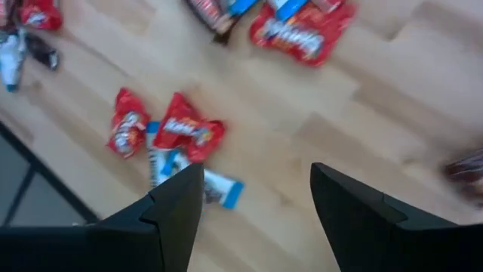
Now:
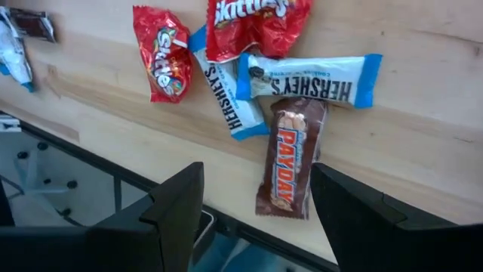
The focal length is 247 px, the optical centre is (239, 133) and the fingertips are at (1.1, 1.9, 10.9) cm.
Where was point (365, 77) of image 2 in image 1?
[232, 193]
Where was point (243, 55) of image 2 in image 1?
[174, 150]
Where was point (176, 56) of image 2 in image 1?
[135, 131]
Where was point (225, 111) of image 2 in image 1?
[151, 176]
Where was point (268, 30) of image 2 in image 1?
[191, 147]
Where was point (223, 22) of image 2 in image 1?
[168, 129]
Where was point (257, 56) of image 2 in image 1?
[182, 155]
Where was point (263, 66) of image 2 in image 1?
[182, 164]
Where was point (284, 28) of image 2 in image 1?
[200, 150]
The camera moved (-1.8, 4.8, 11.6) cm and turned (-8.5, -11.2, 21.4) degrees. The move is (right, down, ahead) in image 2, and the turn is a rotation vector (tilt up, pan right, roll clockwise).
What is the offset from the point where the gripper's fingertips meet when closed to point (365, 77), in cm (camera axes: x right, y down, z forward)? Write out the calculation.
Same point in image 1: (232, 193)
Lens distortion: small
With the camera's turn undone = (232, 193) rotated by (8.5, 11.2, -21.4) degrees = (295, 146)
Disparity in x = 295 - 365 = -70 px
Pixels from centre = 295 - 239 = 56 px
Depth = (focal length · move right - pixels from centre · move ahead) / disparity = (247 · (-1.8) - 56 · 11.6) / (-70) = (-444.6 - 649.6) / (-70) = -1094.2 / (-70) = 15.6 cm
Right of the camera = (x - centre x) · depth / focal length = (365 - 239) · 15.6 / 247 = 8.0 cm
Down from the camera = (y - centre y) · depth / focal length = (77 - 133) · 15.6 / 247 = -3.5 cm
Offset = (right, down, depth) - fingertips = (8.0, -3.5, 15.6) - (1.1, 1.9, 10.9) = (6.9, -5.4, 4.7) cm
Between the fingers? no
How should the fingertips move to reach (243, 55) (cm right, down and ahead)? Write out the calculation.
Same point in image 1: (174, 150)
Lens distortion: small
With the camera's turn undone = (174, 150) rotated by (8.5, 11.2, -21.4) degrees = (226, 127)
Disparity in y = 127 - 55 = 72 px
Pixels from centre = 127 - 133 = -6 px
Depth = (focal length · move down - pixels from centre · move ahead) / disparity = (247 · 4.8 - (-6) · 11.6) / 72 = (1185.6 - (-69.6)) / 72 = 1255.2 / 72 = 17.4 cm
Right of the camera = (x - centre x) · depth / focal length = (243 - 239) · 17.4 / 247 = 0.3 cm
Down from the camera = (y - centre y) · depth / focal length = (55 - 133) · 17.4 / 247 = -5.5 cm
Offset = (right, down, depth) - fingertips = (0.3, -5.5, 17.4) - (1.1, 1.9, 10.9) = (-0.8, -7.4, 6.5) cm
Between the fingers? no
